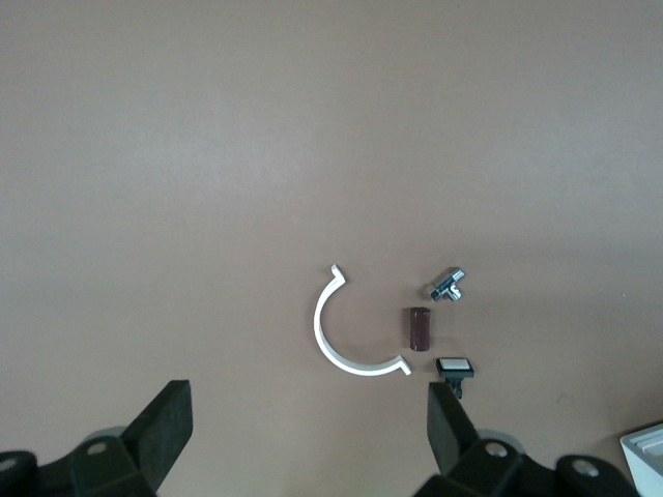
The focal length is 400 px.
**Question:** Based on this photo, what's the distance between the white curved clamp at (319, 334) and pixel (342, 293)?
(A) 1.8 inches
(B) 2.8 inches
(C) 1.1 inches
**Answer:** (B) 2.8 inches

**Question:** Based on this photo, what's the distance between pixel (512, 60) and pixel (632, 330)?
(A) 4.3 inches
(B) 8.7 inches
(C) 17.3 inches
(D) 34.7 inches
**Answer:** (C) 17.3 inches

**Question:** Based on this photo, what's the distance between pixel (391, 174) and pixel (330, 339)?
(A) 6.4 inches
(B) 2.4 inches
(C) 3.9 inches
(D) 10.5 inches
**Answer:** (D) 10.5 inches

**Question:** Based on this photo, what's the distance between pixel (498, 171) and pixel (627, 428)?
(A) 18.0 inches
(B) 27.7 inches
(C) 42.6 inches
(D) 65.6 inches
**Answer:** (A) 18.0 inches

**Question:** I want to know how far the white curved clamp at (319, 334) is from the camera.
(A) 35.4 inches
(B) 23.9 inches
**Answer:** (B) 23.9 inches

